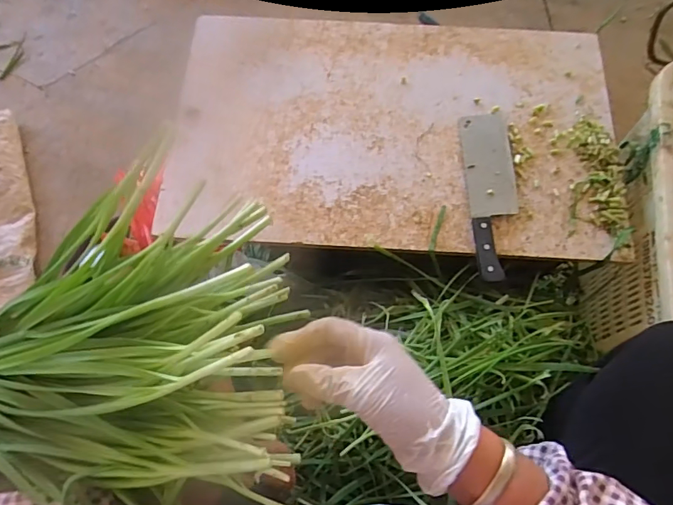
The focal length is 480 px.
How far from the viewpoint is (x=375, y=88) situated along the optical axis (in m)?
0.746

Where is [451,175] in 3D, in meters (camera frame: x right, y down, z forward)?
(0.166, -0.110, 0.689)

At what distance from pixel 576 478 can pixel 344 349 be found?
183 millimetres

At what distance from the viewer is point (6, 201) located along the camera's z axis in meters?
1.025

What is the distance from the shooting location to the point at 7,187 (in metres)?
1.033

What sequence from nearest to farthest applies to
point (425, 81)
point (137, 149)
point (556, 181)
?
point (556, 181) < point (425, 81) < point (137, 149)

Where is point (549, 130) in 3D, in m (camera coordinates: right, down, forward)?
(0.317, -0.182, 0.708)

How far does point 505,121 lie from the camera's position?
2.365 feet

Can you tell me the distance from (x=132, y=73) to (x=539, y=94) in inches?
38.32

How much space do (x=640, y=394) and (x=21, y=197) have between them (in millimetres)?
1157

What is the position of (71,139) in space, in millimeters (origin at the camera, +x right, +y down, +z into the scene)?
(-615, -262, 1121)

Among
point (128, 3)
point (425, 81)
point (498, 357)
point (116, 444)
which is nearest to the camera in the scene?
point (116, 444)

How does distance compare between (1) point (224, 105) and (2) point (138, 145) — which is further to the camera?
(2) point (138, 145)

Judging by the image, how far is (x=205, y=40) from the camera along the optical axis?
78.4 cm

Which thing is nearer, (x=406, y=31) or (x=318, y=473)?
(x=318, y=473)

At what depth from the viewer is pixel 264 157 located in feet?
2.340

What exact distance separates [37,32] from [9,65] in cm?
11.4

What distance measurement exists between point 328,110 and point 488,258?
32.8cm

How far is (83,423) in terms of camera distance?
13.01 inches

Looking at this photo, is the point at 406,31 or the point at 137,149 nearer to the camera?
the point at 406,31

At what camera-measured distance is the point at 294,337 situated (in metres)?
0.353

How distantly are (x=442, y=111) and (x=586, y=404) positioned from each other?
17.81 inches

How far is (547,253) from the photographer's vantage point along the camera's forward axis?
64.9cm
